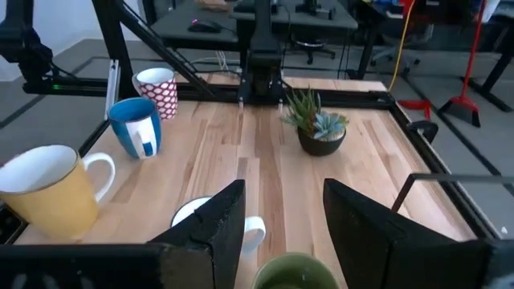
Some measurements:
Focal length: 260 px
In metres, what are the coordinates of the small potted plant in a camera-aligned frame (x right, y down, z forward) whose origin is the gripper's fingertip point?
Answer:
0.102, -0.057, 0.393
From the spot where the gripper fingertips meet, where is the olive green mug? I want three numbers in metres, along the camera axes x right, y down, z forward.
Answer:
0.030, 0.135, 0.205
